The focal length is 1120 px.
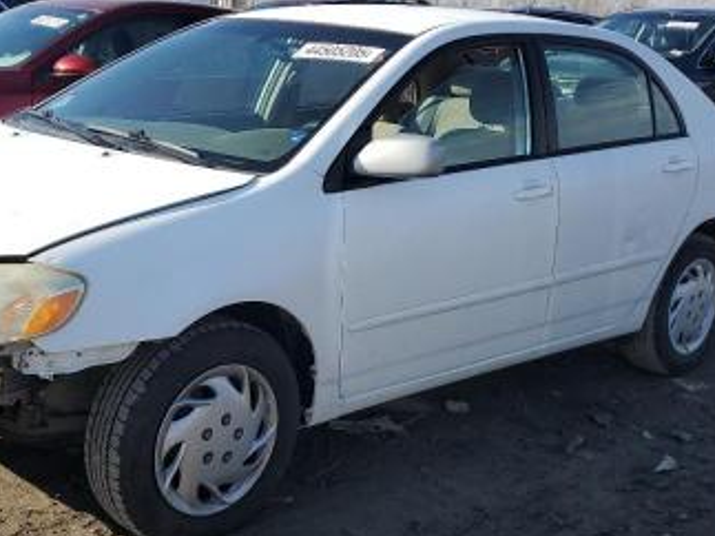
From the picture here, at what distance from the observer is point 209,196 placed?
11.4 ft

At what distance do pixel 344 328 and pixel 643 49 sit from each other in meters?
2.40

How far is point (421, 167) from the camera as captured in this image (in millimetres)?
3710

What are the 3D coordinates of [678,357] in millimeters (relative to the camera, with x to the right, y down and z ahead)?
(1572, 439, 5545)

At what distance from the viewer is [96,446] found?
329cm

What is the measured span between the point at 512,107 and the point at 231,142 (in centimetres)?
126

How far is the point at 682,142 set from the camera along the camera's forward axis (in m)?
5.31

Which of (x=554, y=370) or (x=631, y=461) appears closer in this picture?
(x=631, y=461)

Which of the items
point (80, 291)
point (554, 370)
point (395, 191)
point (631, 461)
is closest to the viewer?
point (80, 291)

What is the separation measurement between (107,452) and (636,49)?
3232 mm

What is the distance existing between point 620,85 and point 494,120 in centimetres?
94

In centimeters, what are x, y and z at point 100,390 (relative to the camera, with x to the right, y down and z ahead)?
(-76, 36, 329)

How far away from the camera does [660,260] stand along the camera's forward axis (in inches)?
206

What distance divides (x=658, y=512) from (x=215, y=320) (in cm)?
185

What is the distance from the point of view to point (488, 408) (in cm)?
498

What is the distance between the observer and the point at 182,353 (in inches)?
130

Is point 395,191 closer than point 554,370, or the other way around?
point 395,191

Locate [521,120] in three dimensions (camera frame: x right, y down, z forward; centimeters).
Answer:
(66, -59, 453)

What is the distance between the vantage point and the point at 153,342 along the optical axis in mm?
3273

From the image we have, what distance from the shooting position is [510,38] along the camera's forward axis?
15.1 feet

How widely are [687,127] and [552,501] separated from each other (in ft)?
6.99

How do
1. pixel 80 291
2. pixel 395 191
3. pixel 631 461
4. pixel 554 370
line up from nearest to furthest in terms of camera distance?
pixel 80 291 < pixel 395 191 < pixel 631 461 < pixel 554 370
